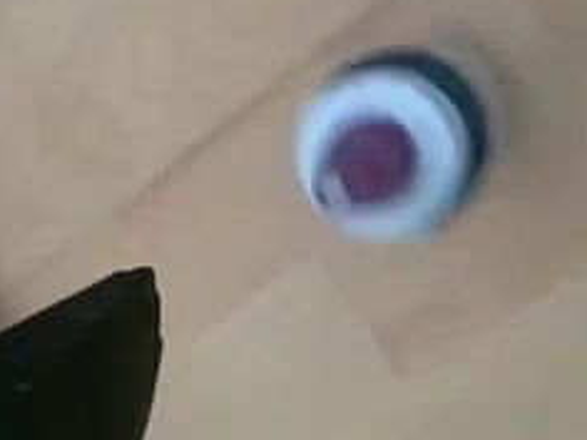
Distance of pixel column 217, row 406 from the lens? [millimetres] 295 mm.
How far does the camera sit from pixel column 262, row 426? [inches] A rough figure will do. 11 in.
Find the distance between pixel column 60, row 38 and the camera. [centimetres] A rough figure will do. 27 cm.
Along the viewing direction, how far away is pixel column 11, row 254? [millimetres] 302 mm.
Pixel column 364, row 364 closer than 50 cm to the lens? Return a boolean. True
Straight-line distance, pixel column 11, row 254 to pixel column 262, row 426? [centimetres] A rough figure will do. 11 cm.
